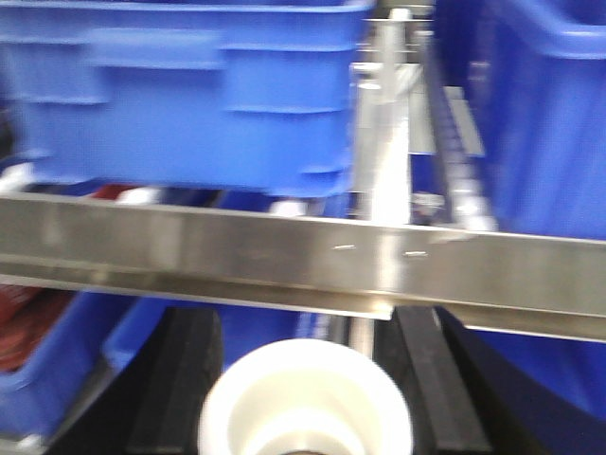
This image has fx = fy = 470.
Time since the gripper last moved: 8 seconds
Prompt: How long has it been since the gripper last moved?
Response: 8 seconds

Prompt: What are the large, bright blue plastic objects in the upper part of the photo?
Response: Plastic bins

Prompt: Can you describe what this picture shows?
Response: A gripper with black fingers holds a white rounded object in front of a metal rack or conveyor with blue plastic bins on and below it.

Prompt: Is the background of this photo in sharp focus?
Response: No, the background looks soft and blurry.

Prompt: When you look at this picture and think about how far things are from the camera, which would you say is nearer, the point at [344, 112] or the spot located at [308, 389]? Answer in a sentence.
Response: That's the spot located at [308, 389].

